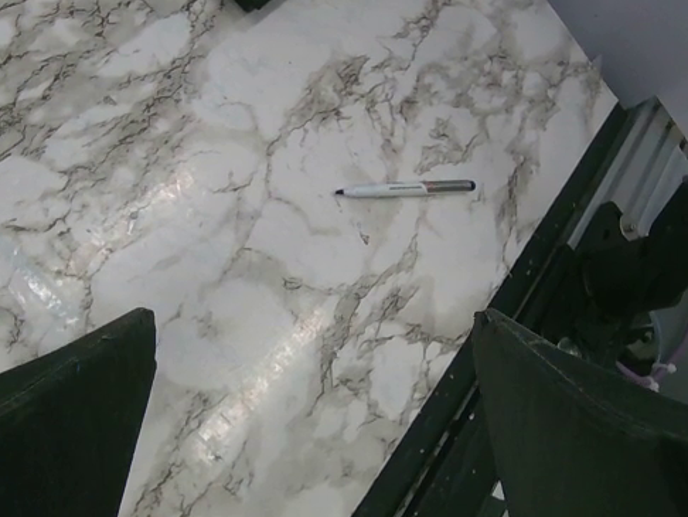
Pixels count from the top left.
farther one between the spot at (429, 353) and the spot at (79, 132) = the spot at (429, 353)
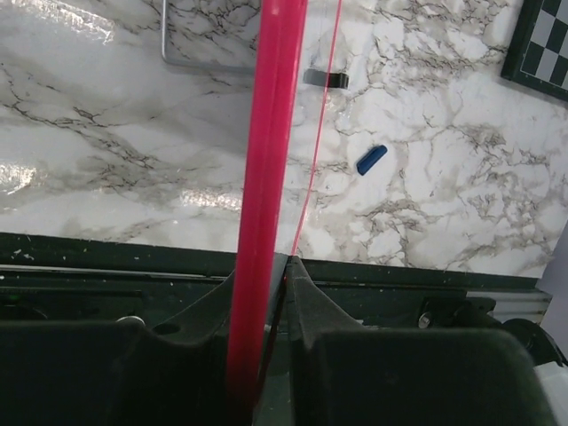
farther one between the spot at (332, 230) and the spot at (540, 219) = the spot at (540, 219)
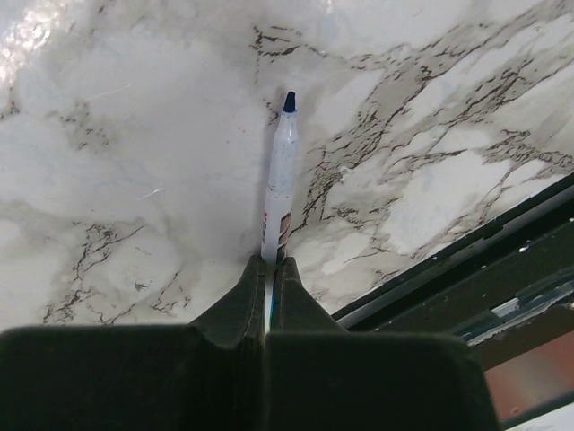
farther one between the spot at (160, 270) and the spot at (324, 151) = the spot at (160, 270)
